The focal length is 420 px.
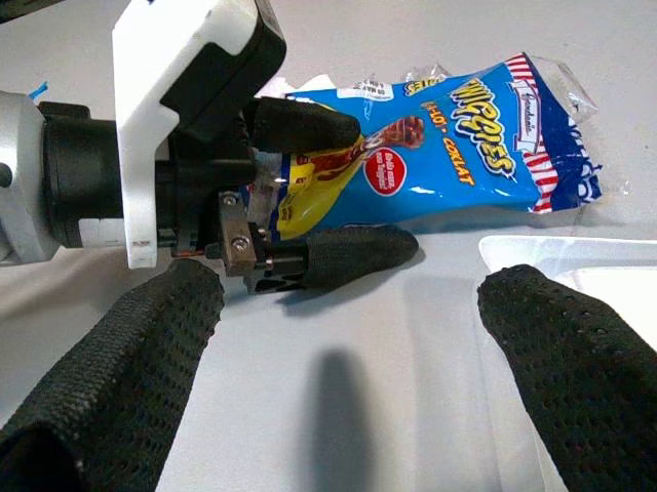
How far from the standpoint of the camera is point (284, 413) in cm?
14.5

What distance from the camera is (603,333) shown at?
2.59 inches

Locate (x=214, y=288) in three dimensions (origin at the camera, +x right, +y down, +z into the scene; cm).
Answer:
(-2.5, 1.0, 9.4)

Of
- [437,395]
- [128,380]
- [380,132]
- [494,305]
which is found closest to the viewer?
[128,380]

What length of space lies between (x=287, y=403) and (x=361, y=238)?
0.227 feet

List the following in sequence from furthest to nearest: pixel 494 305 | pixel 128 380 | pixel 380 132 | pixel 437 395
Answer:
pixel 380 132 > pixel 437 395 > pixel 494 305 > pixel 128 380

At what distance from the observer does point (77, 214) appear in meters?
0.137

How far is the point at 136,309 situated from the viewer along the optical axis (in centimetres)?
7.2

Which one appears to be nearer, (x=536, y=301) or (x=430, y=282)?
(x=536, y=301)

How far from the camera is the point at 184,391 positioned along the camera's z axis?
3.08 inches

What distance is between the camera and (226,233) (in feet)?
0.467

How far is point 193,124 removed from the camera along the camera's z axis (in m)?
0.121

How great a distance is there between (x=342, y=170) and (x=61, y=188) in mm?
110

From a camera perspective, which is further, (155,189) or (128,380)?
(155,189)

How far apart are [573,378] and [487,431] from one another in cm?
6.9

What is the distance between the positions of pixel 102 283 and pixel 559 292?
0.197 m

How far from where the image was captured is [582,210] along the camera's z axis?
169 mm

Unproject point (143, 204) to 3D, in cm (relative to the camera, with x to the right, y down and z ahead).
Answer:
(-6.0, -1.2, 13.6)

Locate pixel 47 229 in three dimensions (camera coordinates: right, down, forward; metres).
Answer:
(-0.092, -0.004, 0.137)

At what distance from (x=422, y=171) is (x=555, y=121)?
0.063 metres

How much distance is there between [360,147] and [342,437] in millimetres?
124

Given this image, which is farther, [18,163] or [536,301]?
[18,163]

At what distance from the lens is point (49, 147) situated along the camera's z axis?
0.130 m
